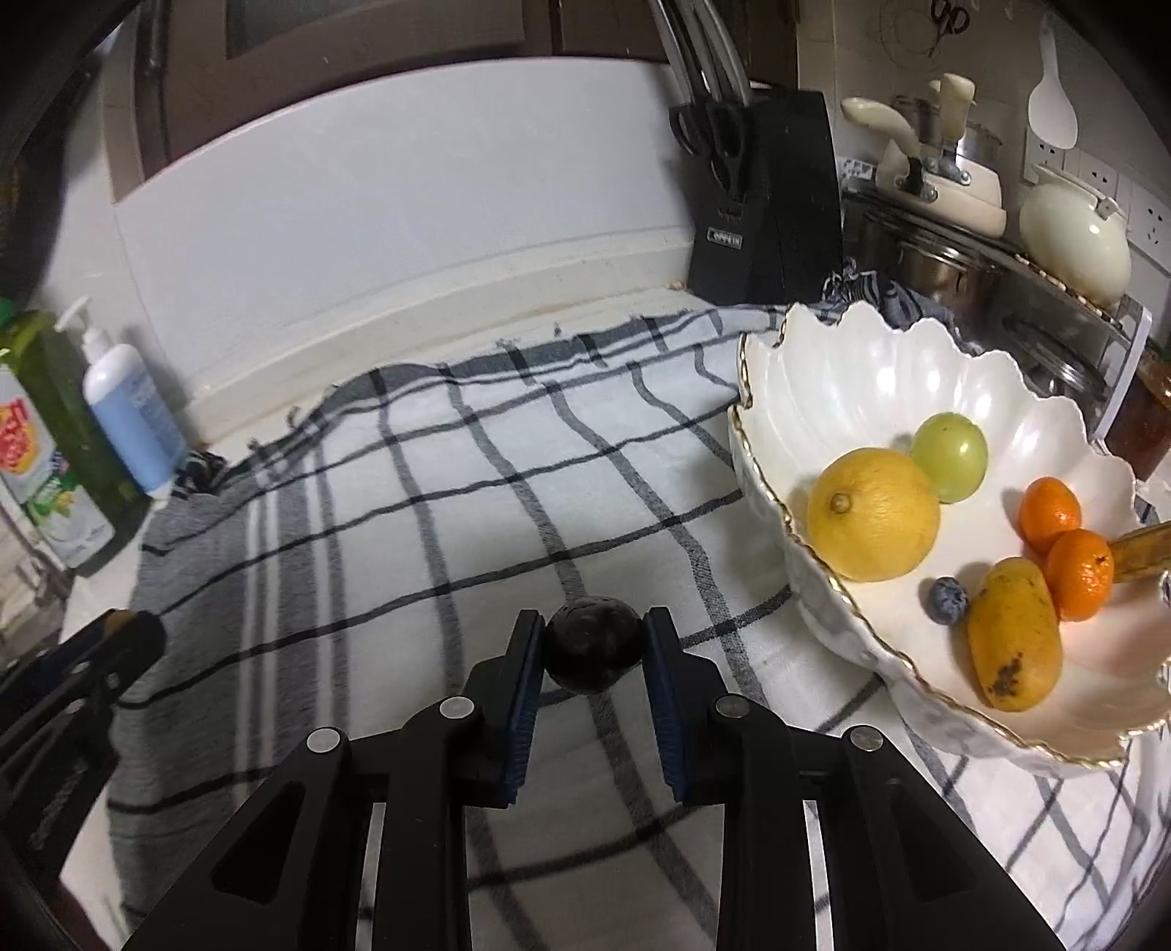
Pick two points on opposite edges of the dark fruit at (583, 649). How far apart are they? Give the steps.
Real span ≈ 2.8 cm
Edge pixels: (552, 678), (630, 607)
Span in pixels = √((630 − 552)² + (678 − 607)²) = 105 px
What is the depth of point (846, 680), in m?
0.146
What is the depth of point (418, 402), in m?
0.287
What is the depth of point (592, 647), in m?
0.107
